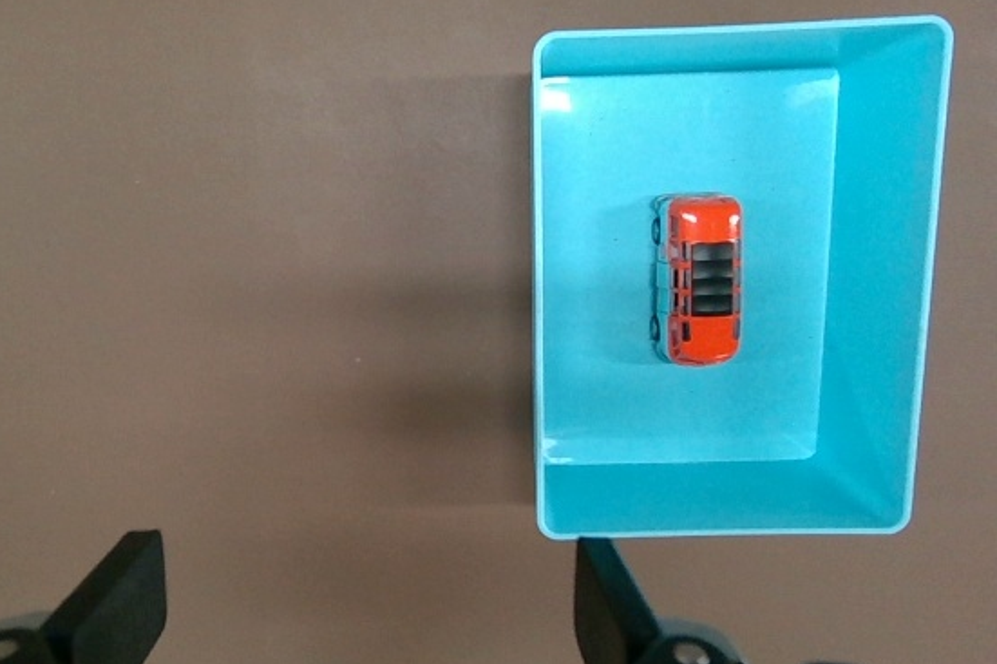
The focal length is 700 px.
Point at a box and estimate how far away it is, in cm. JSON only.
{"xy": [882, 279], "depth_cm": 45.2}
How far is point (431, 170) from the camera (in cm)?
52.0
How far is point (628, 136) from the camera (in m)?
0.509
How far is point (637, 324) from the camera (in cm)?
53.3
